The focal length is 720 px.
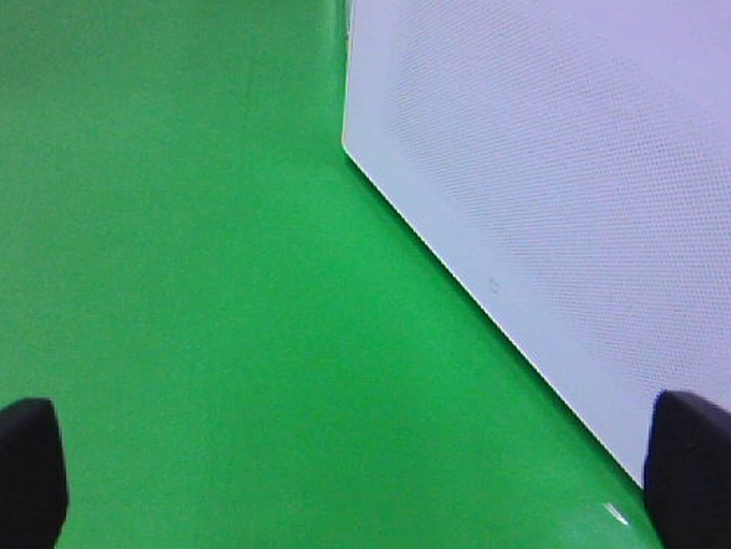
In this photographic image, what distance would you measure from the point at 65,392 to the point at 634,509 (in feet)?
1.02

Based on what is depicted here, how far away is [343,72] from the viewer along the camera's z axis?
0.62 metres

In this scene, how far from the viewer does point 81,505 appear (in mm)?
364

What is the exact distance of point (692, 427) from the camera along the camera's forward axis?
109 millimetres

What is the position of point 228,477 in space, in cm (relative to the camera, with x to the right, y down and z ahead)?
(-7.0, 10.5, 37.7)

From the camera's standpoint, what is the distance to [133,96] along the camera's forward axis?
1.932 ft

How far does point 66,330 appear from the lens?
0.43m

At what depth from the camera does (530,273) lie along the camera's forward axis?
15.66 inches

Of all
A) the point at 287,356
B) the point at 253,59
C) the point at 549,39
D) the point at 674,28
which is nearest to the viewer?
the point at 674,28

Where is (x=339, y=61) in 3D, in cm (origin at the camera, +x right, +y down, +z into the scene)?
(-2.3, -18.8, 63.6)

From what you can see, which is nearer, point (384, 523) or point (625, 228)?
point (625, 228)

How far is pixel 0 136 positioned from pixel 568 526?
477 mm

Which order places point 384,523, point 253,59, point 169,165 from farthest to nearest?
point 253,59, point 169,165, point 384,523

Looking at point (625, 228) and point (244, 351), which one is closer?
point (625, 228)

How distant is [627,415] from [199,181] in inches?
12.88

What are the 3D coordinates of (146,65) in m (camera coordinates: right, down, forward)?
(-0.187, -0.179, 0.618)

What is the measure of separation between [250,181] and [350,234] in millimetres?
90

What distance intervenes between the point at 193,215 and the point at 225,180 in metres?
0.04

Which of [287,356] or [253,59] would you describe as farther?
[253,59]

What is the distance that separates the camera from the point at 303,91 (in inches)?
23.79

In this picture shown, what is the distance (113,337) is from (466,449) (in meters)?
0.21

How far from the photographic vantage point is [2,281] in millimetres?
456

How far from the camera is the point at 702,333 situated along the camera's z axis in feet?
1.01
